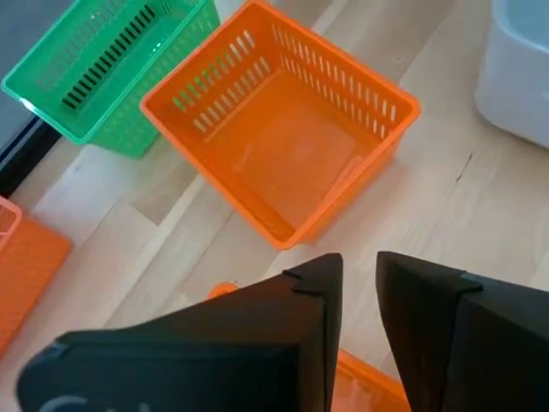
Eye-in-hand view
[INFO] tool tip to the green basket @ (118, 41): 344 mm.
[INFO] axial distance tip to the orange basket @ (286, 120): 195 mm.
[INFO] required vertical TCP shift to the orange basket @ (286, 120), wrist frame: Up 22 mm.
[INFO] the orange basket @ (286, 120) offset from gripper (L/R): Left 38 mm.
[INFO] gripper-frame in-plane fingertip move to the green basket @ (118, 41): Left 196 mm, up 85 mm.
